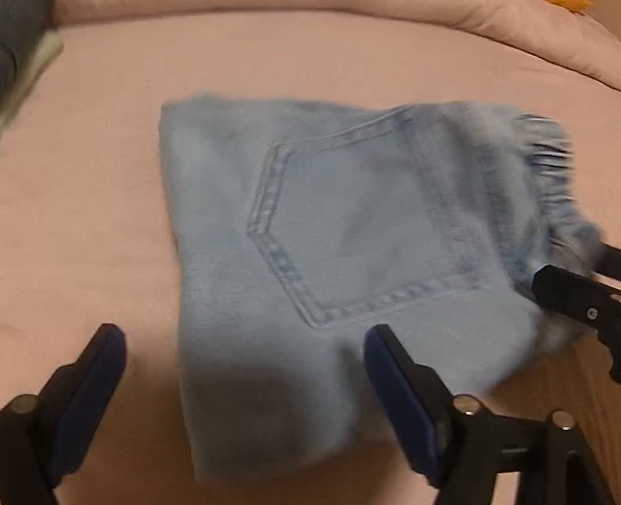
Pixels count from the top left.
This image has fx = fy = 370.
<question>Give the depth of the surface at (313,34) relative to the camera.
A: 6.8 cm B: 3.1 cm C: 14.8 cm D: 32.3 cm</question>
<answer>D</answer>
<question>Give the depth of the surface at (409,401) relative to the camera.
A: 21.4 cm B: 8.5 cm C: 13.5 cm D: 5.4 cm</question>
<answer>B</answer>
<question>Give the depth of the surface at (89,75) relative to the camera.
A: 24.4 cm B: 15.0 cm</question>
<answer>A</answer>
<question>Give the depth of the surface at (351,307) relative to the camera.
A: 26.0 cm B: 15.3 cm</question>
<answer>B</answer>
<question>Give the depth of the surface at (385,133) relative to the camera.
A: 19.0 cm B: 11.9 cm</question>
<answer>A</answer>
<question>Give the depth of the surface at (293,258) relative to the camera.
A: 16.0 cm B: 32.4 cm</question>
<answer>A</answer>
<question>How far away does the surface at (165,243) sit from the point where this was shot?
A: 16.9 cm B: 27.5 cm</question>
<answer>A</answer>
